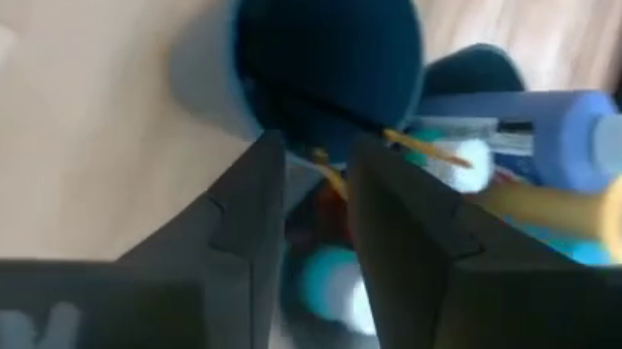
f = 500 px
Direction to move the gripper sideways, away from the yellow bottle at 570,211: left.
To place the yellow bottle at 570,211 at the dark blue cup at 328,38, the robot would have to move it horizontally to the left in the image.
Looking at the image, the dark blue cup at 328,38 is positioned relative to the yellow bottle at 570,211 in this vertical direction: up.
